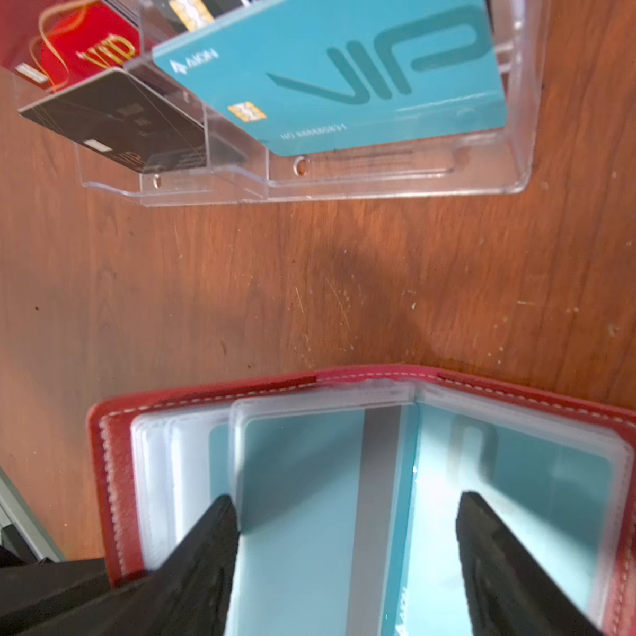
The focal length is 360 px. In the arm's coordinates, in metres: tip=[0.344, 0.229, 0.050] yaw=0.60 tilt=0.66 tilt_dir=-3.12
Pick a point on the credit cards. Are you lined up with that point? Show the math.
Credit cards: at (300, 496)
Where the gripper would land if lowered vertically: (406, 445)
Offset right in the picture ≈ -0.011 m
Offset up in the picture ≈ 0.004 m
Picture right, in the arm's axes = (cos(yaw), sin(yaw)) = (cos(0.60), sin(0.60)) = (0.825, 0.565)
Picture up, in the arm's axes = (-sin(yaw), cos(yaw)) = (-0.565, 0.825)
Move = offset right × picture right + offset up × picture up = -0.011 × (0.825, 0.565) + 0.004 × (-0.565, 0.825) = (-0.011, -0.003) m
New position = tip + move = (0.344, 0.229) + (-0.011, -0.003) = (0.333, 0.226) m
Length of the move = √((-0.011)² + (-0.003)²) = 0.011 m
Lined up (within 0.02 m)? 0.011 < 0.02, so yes
